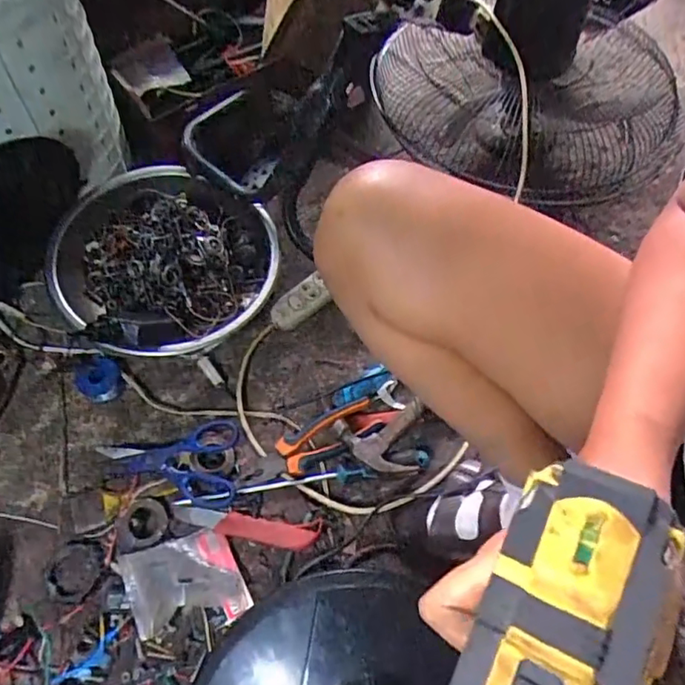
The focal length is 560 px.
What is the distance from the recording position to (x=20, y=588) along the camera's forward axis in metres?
0.618

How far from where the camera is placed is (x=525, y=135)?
2.697 feet

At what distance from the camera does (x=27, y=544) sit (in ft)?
2.110

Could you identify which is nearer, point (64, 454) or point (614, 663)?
point (614, 663)

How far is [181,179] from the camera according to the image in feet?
2.663

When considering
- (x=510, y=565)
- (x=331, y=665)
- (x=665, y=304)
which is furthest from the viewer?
(x=331, y=665)

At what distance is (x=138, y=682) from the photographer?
577 mm

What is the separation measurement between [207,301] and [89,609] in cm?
38.6

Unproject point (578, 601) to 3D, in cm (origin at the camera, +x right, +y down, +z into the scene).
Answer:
(7.4, 8.2, 17.6)

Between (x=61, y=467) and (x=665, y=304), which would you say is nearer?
(x=665, y=304)

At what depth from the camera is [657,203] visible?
889 millimetres

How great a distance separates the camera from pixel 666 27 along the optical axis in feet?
3.741

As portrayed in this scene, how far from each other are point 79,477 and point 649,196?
91.6 centimetres

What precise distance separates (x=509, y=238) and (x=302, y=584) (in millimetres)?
375

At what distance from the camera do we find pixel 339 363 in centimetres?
77.1

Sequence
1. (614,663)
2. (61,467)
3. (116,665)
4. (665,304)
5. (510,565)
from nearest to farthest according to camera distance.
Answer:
1. (614,663)
2. (510,565)
3. (665,304)
4. (116,665)
5. (61,467)

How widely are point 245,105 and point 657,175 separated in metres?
0.645

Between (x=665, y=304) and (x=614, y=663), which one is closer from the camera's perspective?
(x=614, y=663)

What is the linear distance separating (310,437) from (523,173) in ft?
1.593

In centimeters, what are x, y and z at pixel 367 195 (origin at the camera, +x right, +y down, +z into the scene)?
(1.8, -10.9, 41.6)

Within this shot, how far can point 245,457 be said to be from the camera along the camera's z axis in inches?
27.19

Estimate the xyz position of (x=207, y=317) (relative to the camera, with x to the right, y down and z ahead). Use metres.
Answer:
(-0.181, -0.033, 0.750)

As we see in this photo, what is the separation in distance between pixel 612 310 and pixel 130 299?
1.965ft
